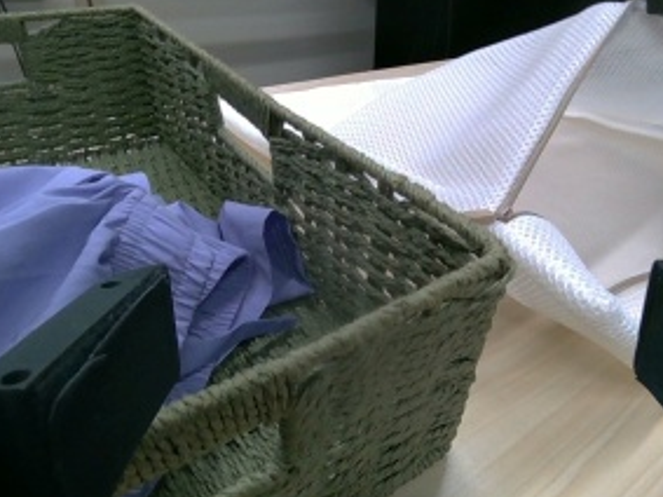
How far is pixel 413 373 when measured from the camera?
0.169m

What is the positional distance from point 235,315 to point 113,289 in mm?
202

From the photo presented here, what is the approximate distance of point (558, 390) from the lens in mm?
267

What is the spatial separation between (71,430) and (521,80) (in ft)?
1.116

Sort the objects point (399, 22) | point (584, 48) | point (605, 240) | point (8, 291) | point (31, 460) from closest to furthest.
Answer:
point (31, 460) < point (8, 291) < point (584, 48) < point (605, 240) < point (399, 22)

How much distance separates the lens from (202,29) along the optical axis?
4.974 feet

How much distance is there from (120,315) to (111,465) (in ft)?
0.067

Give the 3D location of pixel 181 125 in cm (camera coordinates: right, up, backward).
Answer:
(-11.6, 9.6, -40.1)

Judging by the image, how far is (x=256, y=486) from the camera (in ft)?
0.494

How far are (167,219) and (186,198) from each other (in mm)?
189

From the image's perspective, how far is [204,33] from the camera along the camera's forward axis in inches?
60.13

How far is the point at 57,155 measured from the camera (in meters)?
0.424

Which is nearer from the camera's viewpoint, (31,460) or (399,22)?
(31,460)

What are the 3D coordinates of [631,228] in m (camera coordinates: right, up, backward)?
(0.231, 0.015, -0.379)

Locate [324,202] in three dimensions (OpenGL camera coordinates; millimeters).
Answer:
(-3, 22, -242)

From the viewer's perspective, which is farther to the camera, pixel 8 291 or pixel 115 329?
pixel 8 291

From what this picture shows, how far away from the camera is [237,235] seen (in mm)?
293

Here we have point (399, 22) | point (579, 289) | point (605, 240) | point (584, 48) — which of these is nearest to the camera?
point (579, 289)

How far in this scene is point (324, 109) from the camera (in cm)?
54.8

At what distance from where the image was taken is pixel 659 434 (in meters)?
0.248

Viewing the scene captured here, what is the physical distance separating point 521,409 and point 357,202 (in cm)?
14.0

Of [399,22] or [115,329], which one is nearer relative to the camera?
[115,329]

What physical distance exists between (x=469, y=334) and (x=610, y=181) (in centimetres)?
30.9
